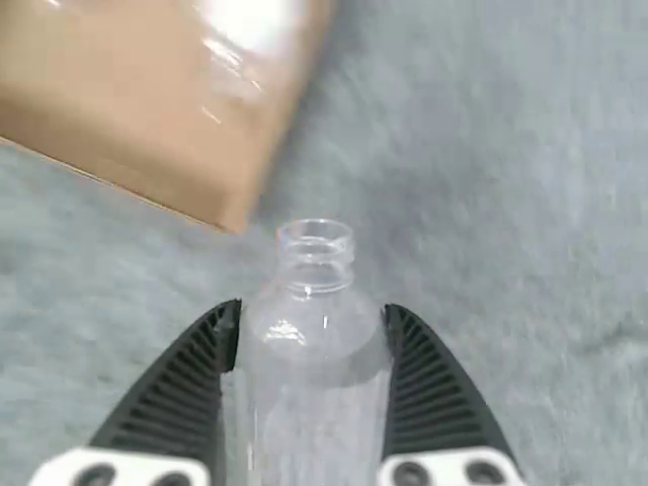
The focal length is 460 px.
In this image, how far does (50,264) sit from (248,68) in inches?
5.71

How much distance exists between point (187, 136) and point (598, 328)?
293 millimetres

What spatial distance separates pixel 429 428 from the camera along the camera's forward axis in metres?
0.089

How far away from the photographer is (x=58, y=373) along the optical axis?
0.764ft

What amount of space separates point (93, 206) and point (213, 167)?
0.206 ft

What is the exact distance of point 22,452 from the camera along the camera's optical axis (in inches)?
9.06

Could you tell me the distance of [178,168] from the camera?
24.4 centimetres

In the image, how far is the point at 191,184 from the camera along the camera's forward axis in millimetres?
246

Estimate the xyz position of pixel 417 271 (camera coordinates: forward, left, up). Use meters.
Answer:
(0.278, -0.051, -0.017)

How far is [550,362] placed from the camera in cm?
30.7

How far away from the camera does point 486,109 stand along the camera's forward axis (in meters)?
0.287

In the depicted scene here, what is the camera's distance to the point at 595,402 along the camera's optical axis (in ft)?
1.042

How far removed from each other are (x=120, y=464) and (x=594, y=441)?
34.3 cm

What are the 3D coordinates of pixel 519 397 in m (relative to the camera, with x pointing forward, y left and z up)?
(0.302, -0.123, -0.101)
